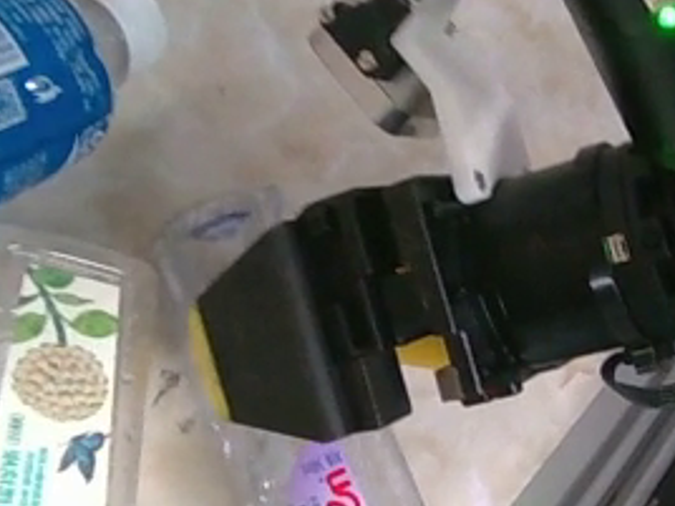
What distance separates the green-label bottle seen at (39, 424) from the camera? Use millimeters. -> 260 millimeters
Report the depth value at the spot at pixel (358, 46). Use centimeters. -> 29.2 centimeters
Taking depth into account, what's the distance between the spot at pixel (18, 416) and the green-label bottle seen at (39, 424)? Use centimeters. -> 0.5 centimeters
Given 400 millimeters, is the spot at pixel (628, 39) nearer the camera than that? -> Yep
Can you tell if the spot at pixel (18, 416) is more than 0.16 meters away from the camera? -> Yep
